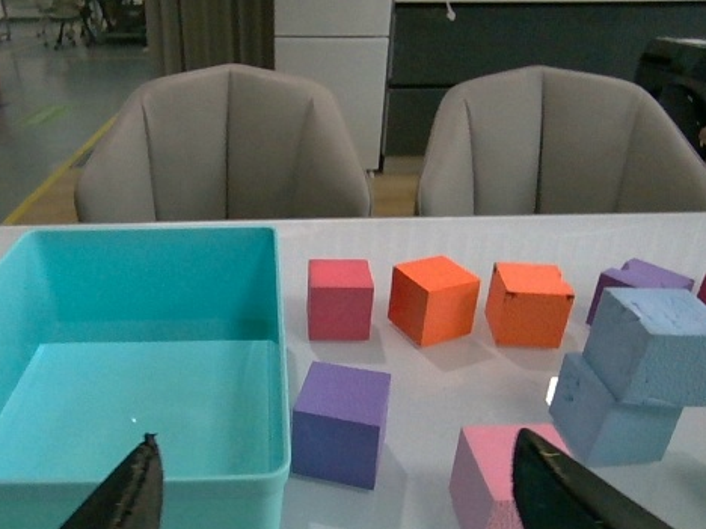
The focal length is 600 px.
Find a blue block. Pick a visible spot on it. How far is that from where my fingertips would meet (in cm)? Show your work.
Where the fingertips would meet: pixel (318, 433), depth ~ 10.2 cm
Blue block: pixel (659, 347), depth ~ 37.5 cm
Ahead = object depth - fingertip depth = 37.5 - 10.2 = 27.3 cm
Right of the fingertips ~ 23.9 cm
Down from the fingertips ~ 0.4 cm
Total distance = sqrt(ahead**2 + right**2 + down**2) = sqrt(27.3**2 + 23.9**2 + 0.4**2) = 36.3 cm
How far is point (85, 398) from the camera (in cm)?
50.9
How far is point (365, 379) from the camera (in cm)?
42.1
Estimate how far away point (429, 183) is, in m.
0.975
